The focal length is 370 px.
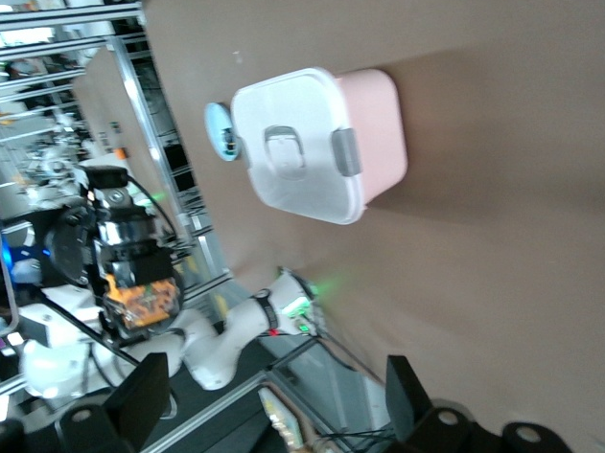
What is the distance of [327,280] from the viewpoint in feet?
3.392

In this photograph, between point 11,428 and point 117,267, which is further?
point 117,267

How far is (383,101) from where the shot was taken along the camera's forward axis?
559 millimetres

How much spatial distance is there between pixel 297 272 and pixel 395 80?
2.347 feet

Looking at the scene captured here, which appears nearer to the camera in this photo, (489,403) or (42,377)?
(42,377)

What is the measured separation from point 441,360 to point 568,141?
1.677ft

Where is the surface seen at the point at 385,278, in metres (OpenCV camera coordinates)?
(0.182, 0.113, 0.809)

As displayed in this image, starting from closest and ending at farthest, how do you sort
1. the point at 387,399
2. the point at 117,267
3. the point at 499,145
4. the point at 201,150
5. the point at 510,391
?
the point at 387,399
the point at 117,267
the point at 499,145
the point at 510,391
the point at 201,150

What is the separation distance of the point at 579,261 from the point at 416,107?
30.8cm

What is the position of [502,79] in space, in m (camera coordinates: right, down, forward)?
(0.248, -0.181, 0.454)

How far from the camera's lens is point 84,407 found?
109mm

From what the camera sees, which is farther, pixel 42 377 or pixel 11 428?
pixel 42 377

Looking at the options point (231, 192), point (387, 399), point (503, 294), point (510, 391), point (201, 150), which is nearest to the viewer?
point (387, 399)

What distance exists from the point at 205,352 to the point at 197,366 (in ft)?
0.129

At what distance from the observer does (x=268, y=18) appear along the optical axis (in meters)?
0.786

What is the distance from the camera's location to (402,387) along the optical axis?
0.122 meters

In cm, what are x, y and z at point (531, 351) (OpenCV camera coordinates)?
(36.0, 19.8, 57.4)

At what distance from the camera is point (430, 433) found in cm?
9.8

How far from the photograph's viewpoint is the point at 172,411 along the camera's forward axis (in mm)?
622

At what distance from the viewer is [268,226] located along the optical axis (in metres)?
1.215

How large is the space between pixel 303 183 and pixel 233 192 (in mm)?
763

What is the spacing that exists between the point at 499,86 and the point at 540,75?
0.160 ft

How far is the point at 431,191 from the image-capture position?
613 millimetres
